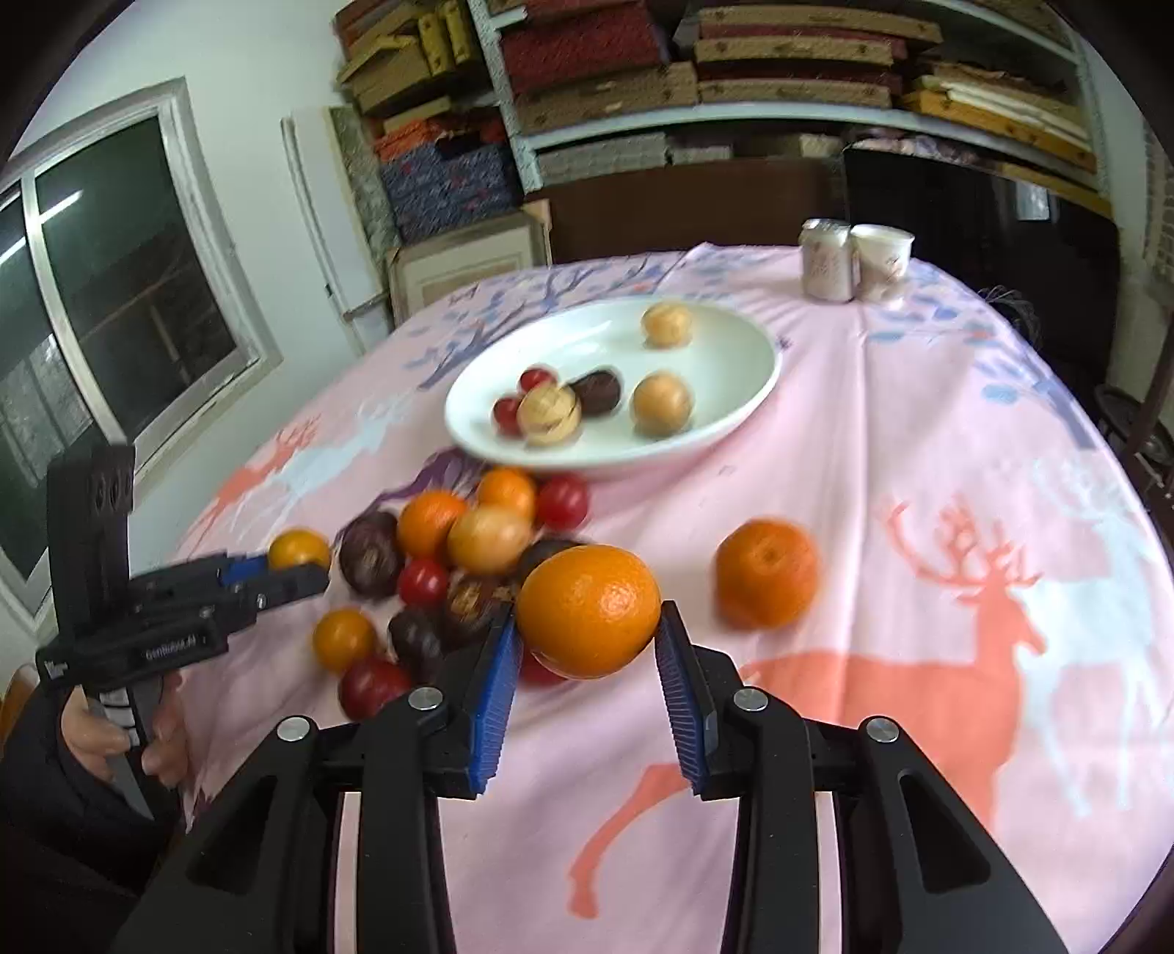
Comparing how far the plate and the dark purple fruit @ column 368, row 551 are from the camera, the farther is the plate.
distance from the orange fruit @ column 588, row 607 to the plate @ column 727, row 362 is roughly 29 cm
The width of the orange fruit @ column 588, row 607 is 4 cm.
